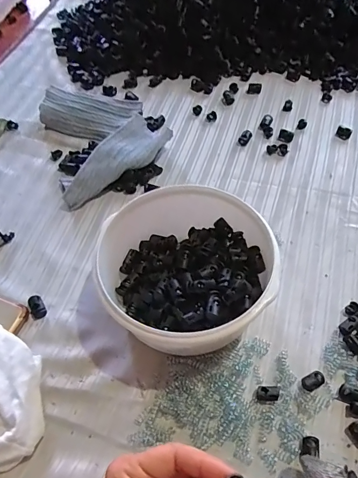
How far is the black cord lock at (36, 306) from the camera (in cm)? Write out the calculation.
Opposite edges: (33, 295), (40, 319)
Actual span ≈ 2.6 cm
Span in the image = √((40 - 33)² + (319 - 295)²) = 25 px
Focal length ≈ 380 px
Distance = focal length × actual span / span in the image = 380 × 2.6 / 25 = 39.5 cm
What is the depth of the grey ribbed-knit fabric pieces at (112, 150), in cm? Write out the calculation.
Opposite edges: (46, 128), (170, 129)
Actual span ≈ 16.5 cm
Span in the image = √((170 - 46)² + (129 - 128)²) = 124 px
Distance = focal length × actual span / span in the image = 380 × 16.5 / 124 = 50.6 cm
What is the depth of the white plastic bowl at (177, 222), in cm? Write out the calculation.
Opposite edges: (94, 271), (280, 271)
Actual span ≈ 18.3 cm
Span in the image = 280 - 94 = 186 px
Distance = focal length × actual span / span in the image = 380 × 18.3 / 186 = 37.4 cm
